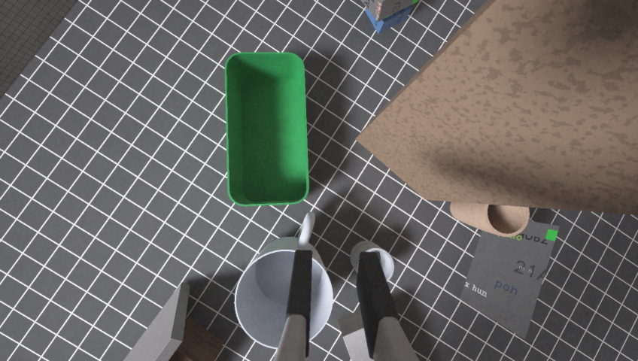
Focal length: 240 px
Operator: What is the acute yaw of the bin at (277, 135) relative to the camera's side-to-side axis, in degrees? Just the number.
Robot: 88
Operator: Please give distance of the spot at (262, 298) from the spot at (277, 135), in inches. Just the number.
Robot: 8
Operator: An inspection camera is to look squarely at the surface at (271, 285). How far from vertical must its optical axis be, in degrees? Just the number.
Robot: 0
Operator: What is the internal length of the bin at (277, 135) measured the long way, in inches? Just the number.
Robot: 6
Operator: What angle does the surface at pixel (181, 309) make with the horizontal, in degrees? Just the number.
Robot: 90
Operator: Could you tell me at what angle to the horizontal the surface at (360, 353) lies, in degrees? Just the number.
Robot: 0
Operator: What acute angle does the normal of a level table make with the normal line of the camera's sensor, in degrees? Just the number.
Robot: 5
